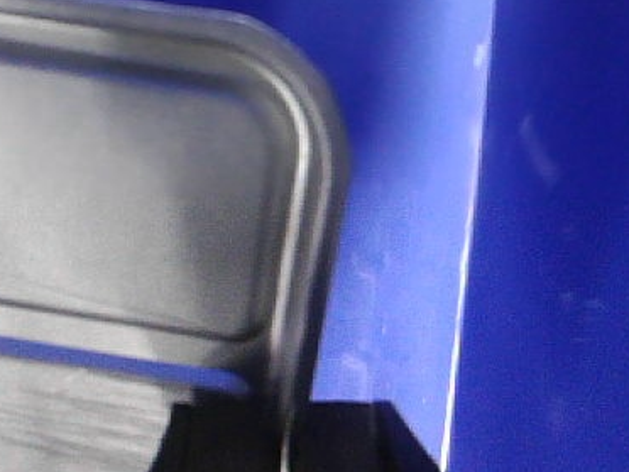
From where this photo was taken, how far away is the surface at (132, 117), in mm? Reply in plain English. The range from the camera to the surface at (132, 117) is 109 mm.
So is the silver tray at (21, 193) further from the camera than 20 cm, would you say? no
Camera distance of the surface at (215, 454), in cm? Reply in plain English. The surface at (215, 454) has a depth from the camera of 10.0 cm.
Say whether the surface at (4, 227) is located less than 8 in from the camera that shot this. yes
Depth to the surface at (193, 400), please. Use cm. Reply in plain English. The surface at (193, 400) lies at roughly 11.4 cm from the camera.
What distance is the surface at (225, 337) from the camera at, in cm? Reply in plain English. The surface at (225, 337) is at a depth of 11.5 cm.
